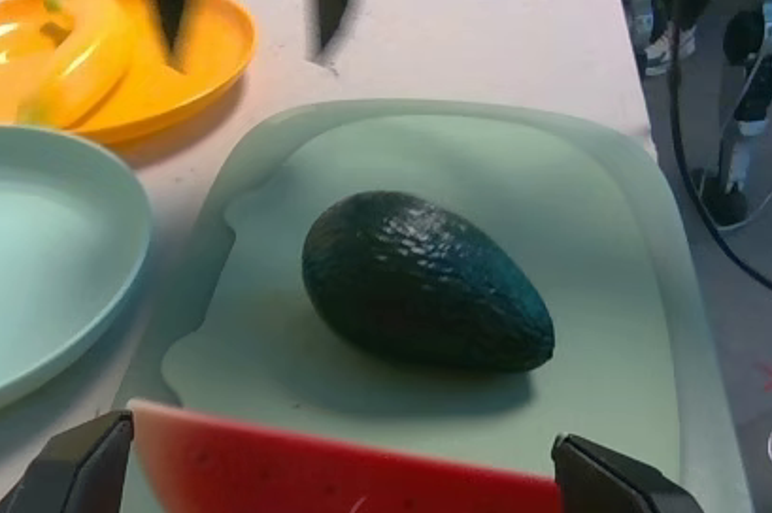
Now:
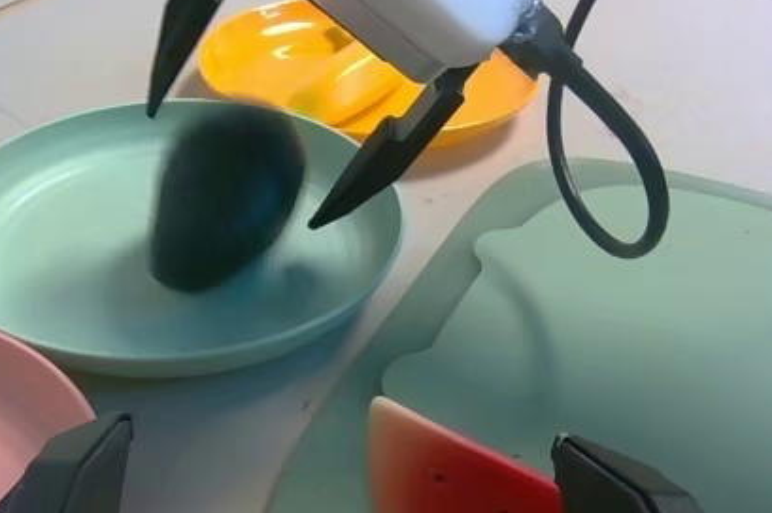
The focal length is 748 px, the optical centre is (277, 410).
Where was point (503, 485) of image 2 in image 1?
[256, 451]
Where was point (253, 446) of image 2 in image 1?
hidden
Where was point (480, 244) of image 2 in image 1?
[230, 211]
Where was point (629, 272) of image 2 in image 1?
hidden
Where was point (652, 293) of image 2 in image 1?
hidden
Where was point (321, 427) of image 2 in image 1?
hidden
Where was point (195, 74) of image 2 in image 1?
out of view
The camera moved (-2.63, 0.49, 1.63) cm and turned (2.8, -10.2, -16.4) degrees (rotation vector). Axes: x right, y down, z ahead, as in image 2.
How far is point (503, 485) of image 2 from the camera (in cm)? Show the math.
In image 1: (256, 451)
Lens distortion: small
With the camera's turn undone = (256, 451) rotated by (-2.8, 10.2, 16.4) degrees = (372, 499)
Disparity in x = 372 - 503 = -131 px
Pixels from centre = 372 - 277 = 95 px
Depth = (focal length × move right - pixels from centre × move ahead) / disparity = (748 × (-2.63) - 95 × 1.63) / (-131) = (-1967.24 - 154.85) / (-131) = -2122.09 / (-131) = 16.2 cm
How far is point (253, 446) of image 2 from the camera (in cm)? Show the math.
In image 1: hidden, so can't triangulate
Depth ≈ 26.1 cm
